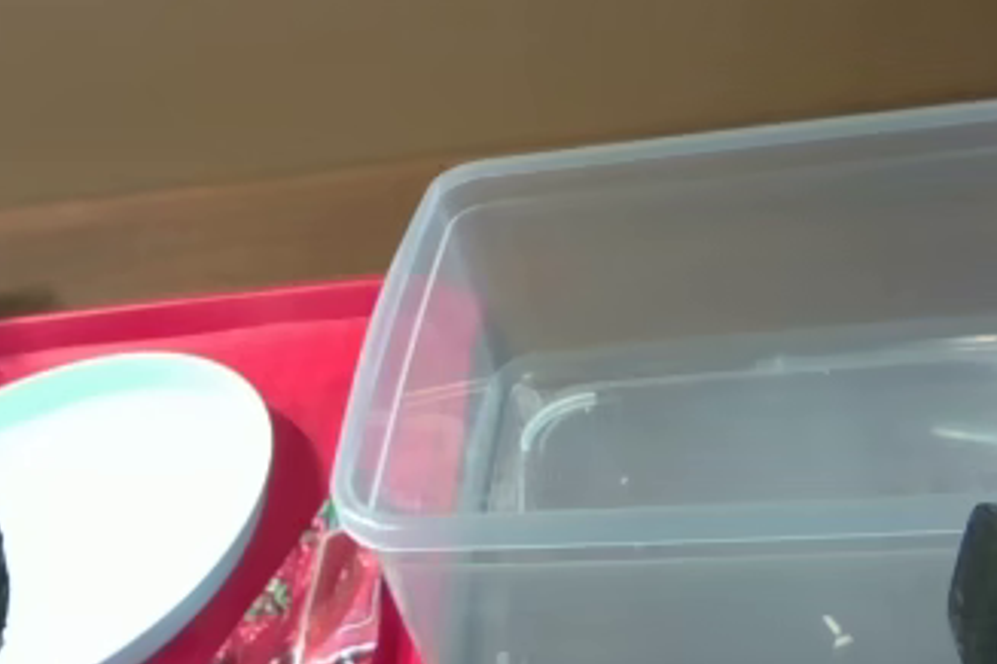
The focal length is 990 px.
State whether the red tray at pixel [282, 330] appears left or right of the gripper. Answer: left
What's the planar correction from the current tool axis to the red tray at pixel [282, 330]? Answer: left by 0.097 m, down by 0.189 m
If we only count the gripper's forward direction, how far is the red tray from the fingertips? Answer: around 0.331 m
